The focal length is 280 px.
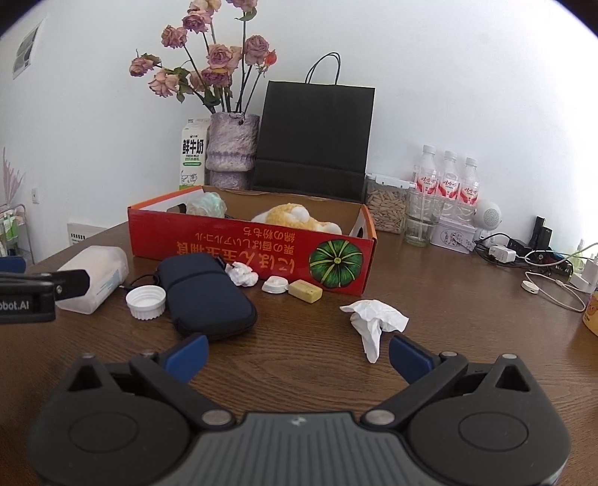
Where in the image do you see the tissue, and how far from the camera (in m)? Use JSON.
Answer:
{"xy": [373, 321], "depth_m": 0.228}

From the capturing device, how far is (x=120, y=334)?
0.199 metres

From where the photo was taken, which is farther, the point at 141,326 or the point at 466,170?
the point at 466,170

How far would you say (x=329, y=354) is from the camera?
21.8cm

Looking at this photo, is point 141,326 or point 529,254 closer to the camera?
point 141,326

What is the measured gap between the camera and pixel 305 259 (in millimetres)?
302

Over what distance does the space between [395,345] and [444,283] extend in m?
0.311

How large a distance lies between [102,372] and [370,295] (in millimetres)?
293

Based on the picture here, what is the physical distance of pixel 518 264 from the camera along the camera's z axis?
528 mm

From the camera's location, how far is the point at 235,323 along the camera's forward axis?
21.3 cm

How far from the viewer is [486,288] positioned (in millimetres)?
377

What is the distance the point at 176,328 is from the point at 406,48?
0.781m

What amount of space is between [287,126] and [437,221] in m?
0.381

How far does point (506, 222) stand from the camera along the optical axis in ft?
2.027

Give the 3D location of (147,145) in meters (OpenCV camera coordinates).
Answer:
(-0.494, -0.405, 0.737)

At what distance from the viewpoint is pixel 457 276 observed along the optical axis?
41.1cm

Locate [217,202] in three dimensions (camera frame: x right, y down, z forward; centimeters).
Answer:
(-13.1, -10.8, 41.9)

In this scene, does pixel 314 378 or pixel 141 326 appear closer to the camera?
pixel 314 378
